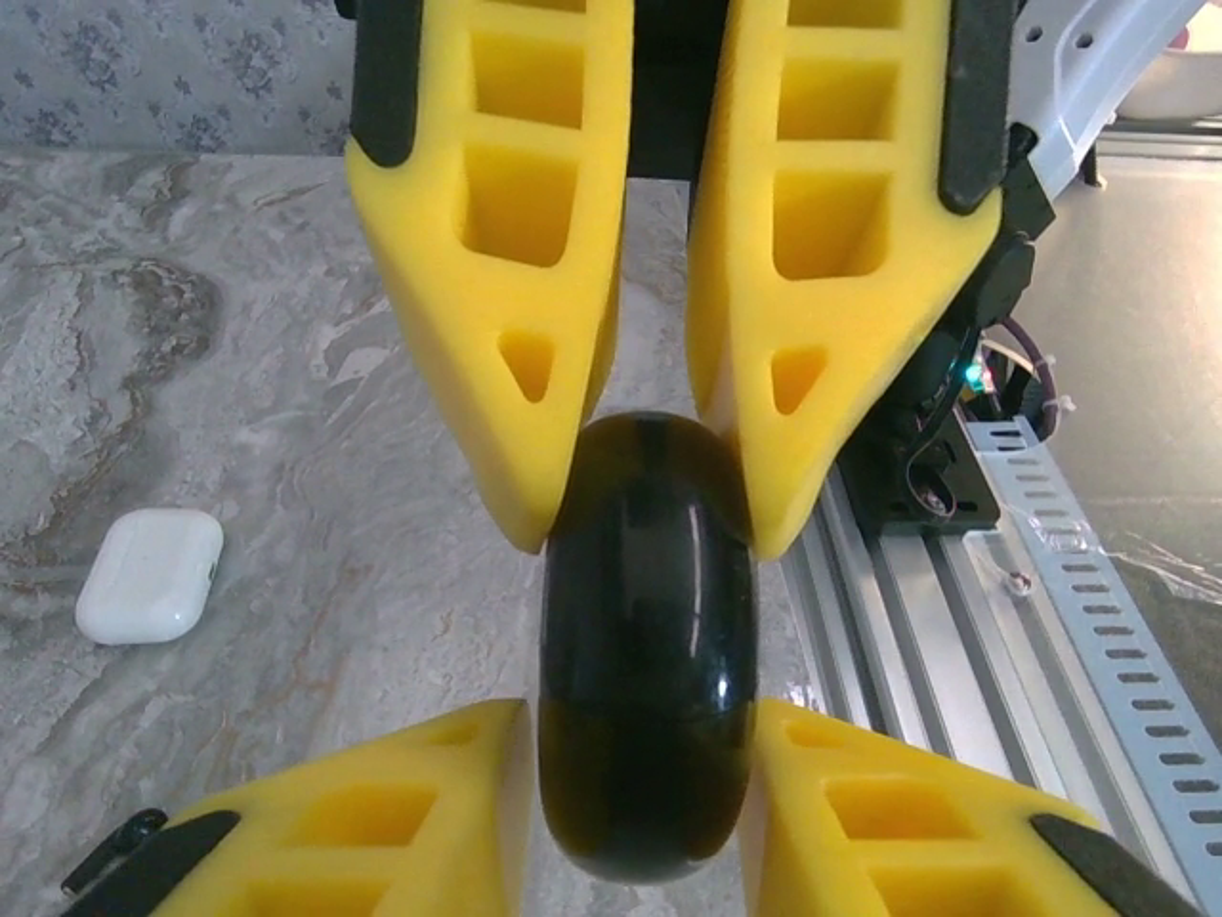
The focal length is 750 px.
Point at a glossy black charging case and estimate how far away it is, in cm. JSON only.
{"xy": [646, 650], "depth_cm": 6.2}
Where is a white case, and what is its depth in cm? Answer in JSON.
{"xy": [149, 575], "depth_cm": 29.1}
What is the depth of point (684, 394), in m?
0.41
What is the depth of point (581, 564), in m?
0.07
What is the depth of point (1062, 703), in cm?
30.3
